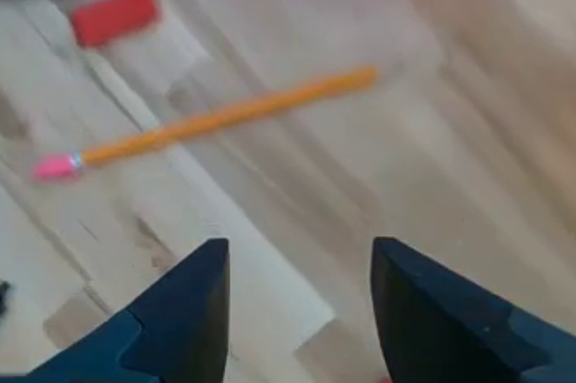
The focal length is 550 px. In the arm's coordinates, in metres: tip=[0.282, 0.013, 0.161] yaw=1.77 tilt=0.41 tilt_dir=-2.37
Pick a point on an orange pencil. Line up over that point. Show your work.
Orange pencil: pixel (208, 120)
Going straight down, the gripper lands at: (354, 200)
Error right in the picture ≈ -0.074 m
Error up in the picture ≈ 0.041 m
Picture right, in the arm's axes = (cos(yaw), sin(yaw)) = (cos(1.77), sin(1.77)) = (-0.198, 0.980)
Picture up, in the arm's axes = (-sin(yaw), cos(yaw)) = (-0.980, -0.198)
Move = error right × picture right + error up × picture up = -0.074 × (-0.198, 0.980) + 0.041 × (-0.980, -0.198) = (-0.026, -0.081) m
New position = tip + move = (0.282, 0.013) + (-0.026, -0.081) = (0.256, -0.068) m
Length of the move = √((-0.026)² + (-0.081)²) = 0.085 m
Lined up before the move (within 0.02 m)? 0.085 ≥ 0.02, so no
